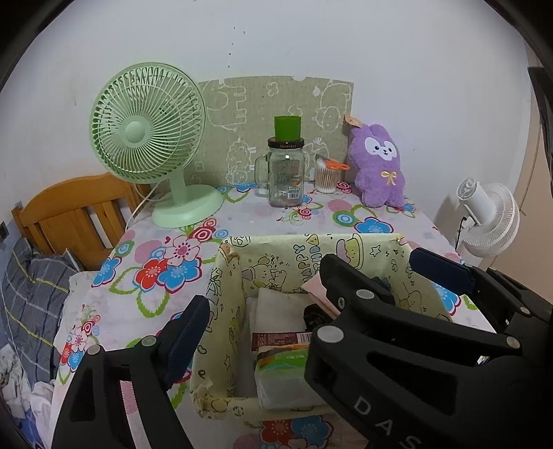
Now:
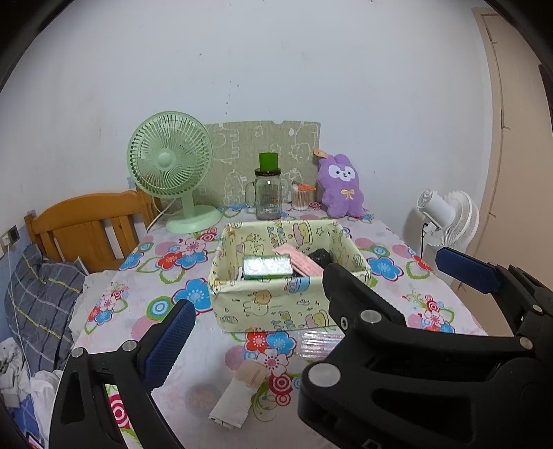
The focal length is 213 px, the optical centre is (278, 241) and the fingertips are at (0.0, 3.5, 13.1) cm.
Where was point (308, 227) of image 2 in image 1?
[360, 245]
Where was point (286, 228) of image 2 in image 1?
[325, 247]
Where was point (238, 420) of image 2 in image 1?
out of view
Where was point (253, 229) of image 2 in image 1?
[269, 248]
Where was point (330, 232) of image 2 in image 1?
[389, 252]
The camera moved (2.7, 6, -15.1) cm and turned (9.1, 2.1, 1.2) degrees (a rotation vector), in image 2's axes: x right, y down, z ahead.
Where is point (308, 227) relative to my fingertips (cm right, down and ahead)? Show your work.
In image 1: (360, 245)
Lens distortion: small
Without the rotation = (360, 245) rotated by (-9.1, -2.1, -1.2) degrees = (353, 277)
Parallax in y = 277 − 227 = 50 px
Pixels from centre = 277 − 241 = 36 px
Depth = (focal length × move down − pixels from centre × move ahead) / parallax = (213 × 6 − 36 × (-15.1)) / 50 = (1278 − (-543.6)) / 50 = 1821.6 / 50 = 36.4 cm
Right of the camera = (x − centre x) × depth / focal length = (308 − 278) × 36.4 / 213 = 5.1 cm
Down from the camera = (y − centre y) × depth / focal length = (227 − 241) × 36.4 / 213 = -2.4 cm
From the fingertips = (right, down, depth) − fingertips = (5.1, -2.4, 36.4) − (0.0, 3.5, 13.1) = (5.1, -5.9, 23.3) cm
Would closing now pinch that exact spot? no
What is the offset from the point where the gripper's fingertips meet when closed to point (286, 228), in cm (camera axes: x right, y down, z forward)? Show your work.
In image 1: (325, 247)
Lens distortion: small
Without the rotation = (325, 247) rotated by (-9.1, -2.1, -1.2) degrees = (318, 280)
Parallax in y = 280 − 228 = 52 px
Pixels from centre = 280 − 241 = 39 px
Depth = (focal length × move down − pixels from centre × move ahead) / parallax = (213 × 6 − 39 × (-15.1)) / 52 = (1278 − (-588.9)) / 52 = 1866.9 / 52 = 35.9 cm
Right of the camera = (x − centre x) × depth / focal length = (286 − 278) × 35.9 / 213 = 1.3 cm
Down from the camera = (y − centre y) × depth / focal length = (228 − 241) × 35.9 / 213 = -2.2 cm
From the fingertips = (right, down, depth) − fingertips = (1.3, -2.2, 35.9) − (0.0, 3.5, 13.1) = (1.3, -5.7, 22.8) cm
Would closing now pinch that exact spot? no
